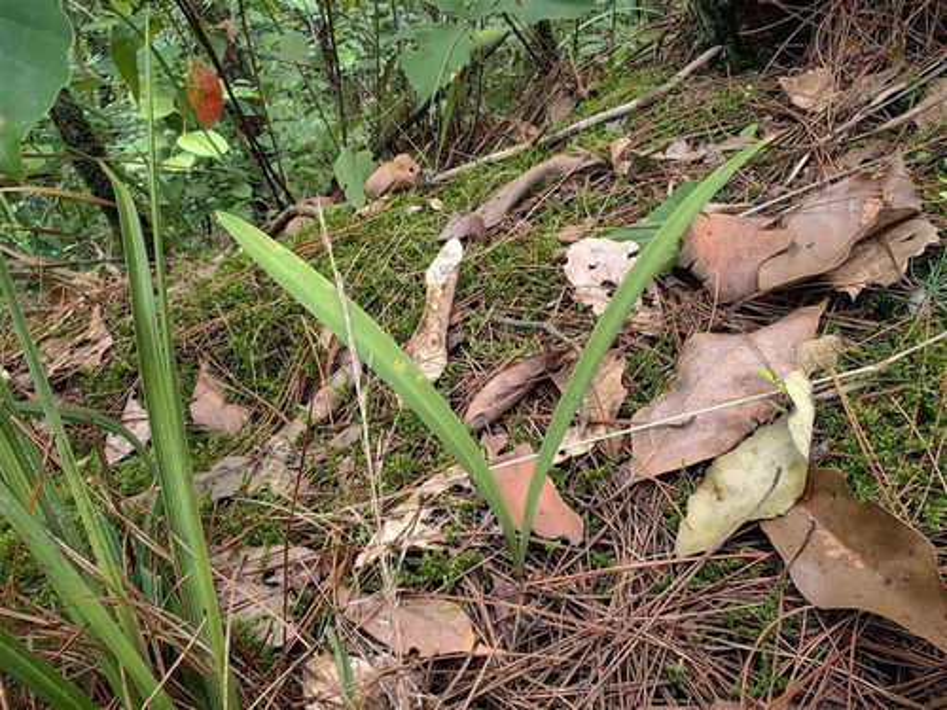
Not the pixel distance, the real one: how far is the long strap-shaped leaf at (618, 319) from the dry brown leaf at (716, 387)?
Options: 5 in | 2 in | 3 in
3 in
